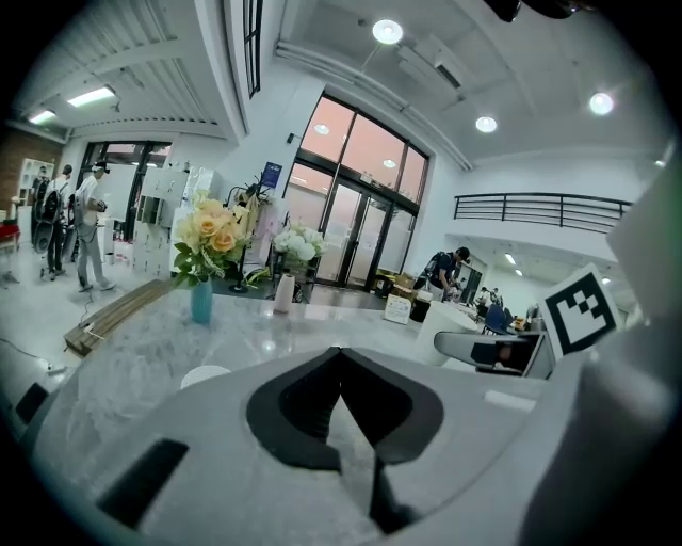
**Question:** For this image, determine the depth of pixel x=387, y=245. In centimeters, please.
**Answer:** 420 centimeters

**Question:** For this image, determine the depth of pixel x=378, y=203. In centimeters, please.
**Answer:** 383 centimeters

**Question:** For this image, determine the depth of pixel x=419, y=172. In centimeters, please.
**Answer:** 420 centimeters

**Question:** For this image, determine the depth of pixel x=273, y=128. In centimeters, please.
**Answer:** 235 centimeters

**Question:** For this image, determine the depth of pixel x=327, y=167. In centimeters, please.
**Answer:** 312 centimeters

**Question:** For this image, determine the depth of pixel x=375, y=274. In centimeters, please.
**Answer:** 417 centimeters

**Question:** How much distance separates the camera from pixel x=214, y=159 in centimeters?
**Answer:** 209 centimeters

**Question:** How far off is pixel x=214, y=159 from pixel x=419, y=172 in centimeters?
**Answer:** 518 centimeters

